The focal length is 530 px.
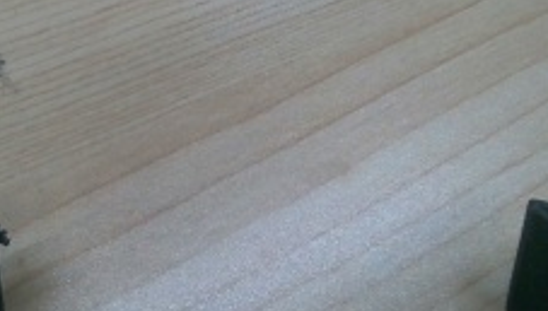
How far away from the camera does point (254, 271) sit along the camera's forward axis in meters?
0.102

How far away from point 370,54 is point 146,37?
0.054m

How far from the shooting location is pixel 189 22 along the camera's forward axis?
13.0 centimetres

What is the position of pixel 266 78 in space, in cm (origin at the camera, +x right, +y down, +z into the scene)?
(-0.2, -1.8, 12.5)

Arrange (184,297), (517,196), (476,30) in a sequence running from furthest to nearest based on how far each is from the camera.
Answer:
(476,30) > (517,196) > (184,297)

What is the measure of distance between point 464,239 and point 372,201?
0.76 inches

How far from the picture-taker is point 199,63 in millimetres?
125

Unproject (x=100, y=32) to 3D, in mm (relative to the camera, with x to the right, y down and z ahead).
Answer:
(-43, -30, 126)

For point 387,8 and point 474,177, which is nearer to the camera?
point 474,177

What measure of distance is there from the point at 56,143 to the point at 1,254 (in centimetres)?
2.7

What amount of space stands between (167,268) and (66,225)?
0.075ft

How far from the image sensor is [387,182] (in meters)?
0.115

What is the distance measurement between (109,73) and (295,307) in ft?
0.222

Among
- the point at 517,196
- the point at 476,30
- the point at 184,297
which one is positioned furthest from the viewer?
the point at 476,30

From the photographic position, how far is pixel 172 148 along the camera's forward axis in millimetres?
113

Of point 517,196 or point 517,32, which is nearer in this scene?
point 517,196

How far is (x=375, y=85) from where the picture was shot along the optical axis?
0.128 meters

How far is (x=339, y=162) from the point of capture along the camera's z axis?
11.6 centimetres

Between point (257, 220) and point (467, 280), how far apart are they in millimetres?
42

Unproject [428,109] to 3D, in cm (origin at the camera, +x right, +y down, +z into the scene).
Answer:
(3.4, -1.0, 12.6)

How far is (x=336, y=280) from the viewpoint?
103 millimetres

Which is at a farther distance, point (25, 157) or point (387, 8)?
point (387, 8)

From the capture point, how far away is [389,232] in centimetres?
11.0
